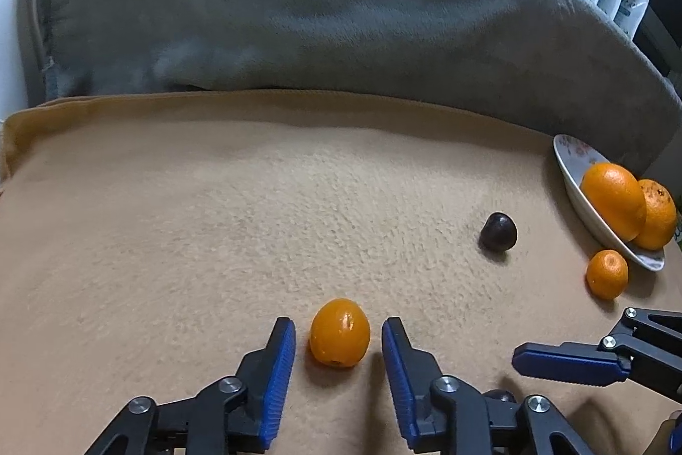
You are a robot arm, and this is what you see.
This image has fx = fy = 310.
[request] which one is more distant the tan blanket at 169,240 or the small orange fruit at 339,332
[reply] the tan blanket
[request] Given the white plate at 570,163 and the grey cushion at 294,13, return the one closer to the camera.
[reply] the grey cushion
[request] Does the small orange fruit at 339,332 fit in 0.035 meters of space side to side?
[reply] yep
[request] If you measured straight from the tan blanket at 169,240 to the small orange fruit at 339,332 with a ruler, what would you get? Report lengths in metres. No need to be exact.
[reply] 0.10 meters
